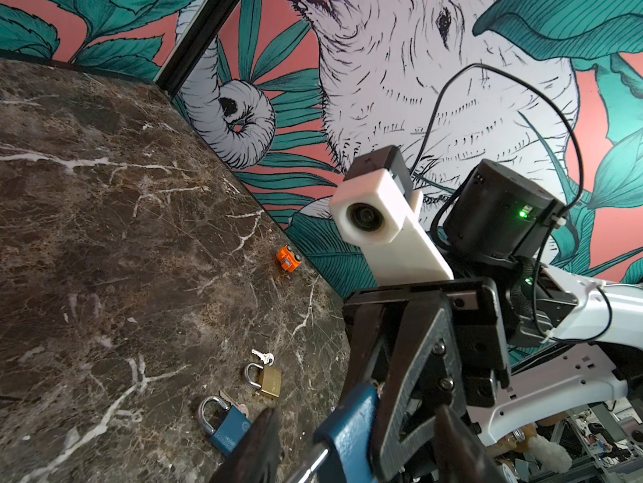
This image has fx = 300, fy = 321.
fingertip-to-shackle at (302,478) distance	2.4 cm
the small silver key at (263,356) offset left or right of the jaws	left 11.7 cm
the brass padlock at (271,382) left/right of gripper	left
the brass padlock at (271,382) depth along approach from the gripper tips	20.7 cm
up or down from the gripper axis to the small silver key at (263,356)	down
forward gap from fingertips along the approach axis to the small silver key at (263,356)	23.5 cm
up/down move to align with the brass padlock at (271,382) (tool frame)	down 21.6 cm
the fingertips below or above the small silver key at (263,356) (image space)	below
